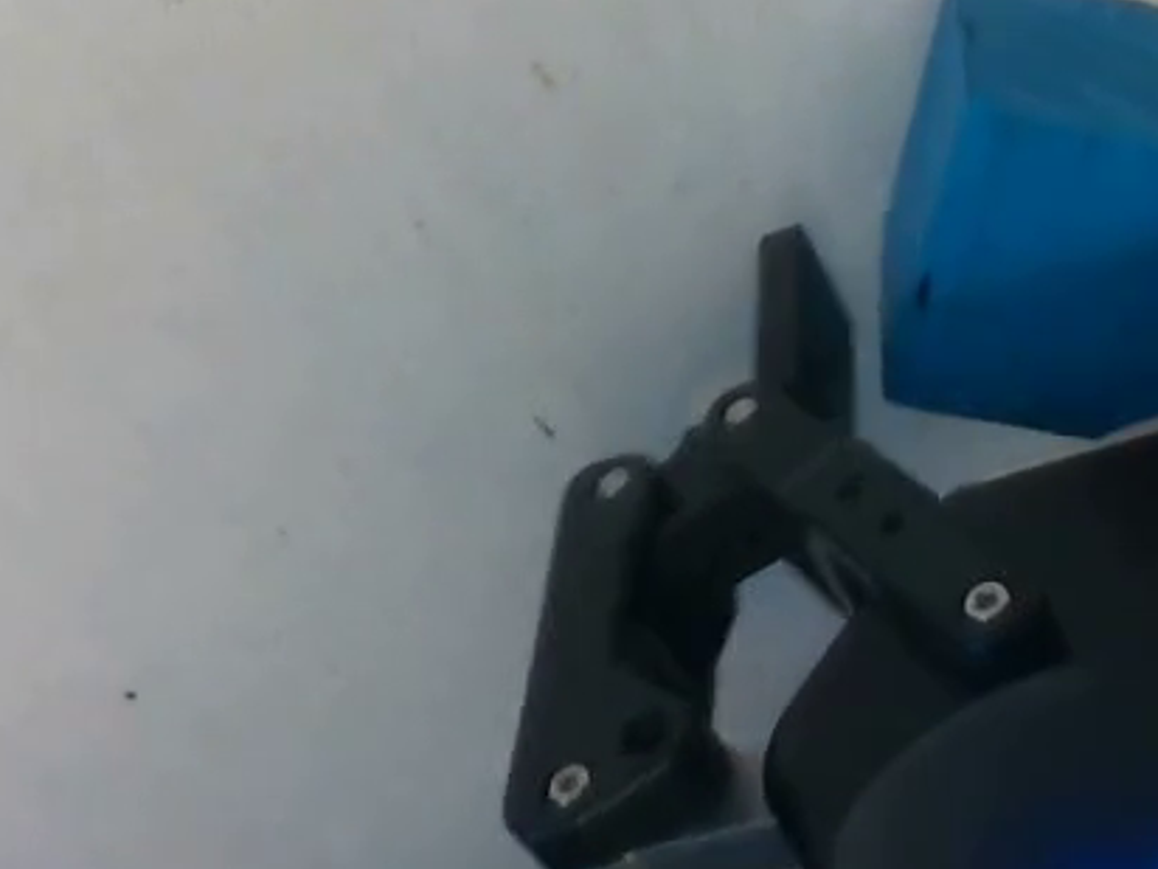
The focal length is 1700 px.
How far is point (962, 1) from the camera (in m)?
0.248
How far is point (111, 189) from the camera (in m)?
0.284
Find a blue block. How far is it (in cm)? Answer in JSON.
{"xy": [1111, 167], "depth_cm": 22.4}
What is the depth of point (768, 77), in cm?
27.0
